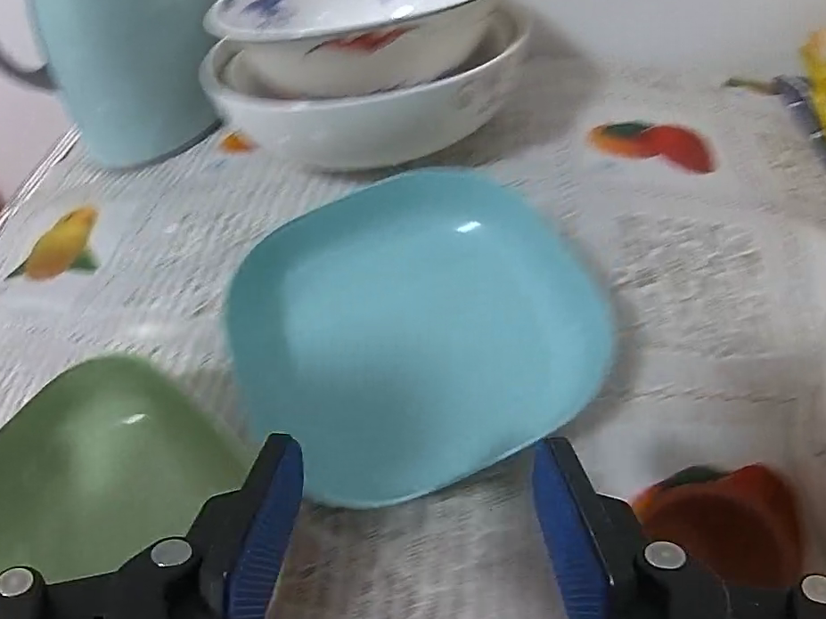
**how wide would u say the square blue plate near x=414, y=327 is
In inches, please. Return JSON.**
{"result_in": 5.5}

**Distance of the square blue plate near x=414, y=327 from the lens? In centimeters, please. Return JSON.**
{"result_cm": 23.2}

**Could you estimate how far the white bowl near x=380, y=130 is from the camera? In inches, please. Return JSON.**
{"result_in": 10.1}

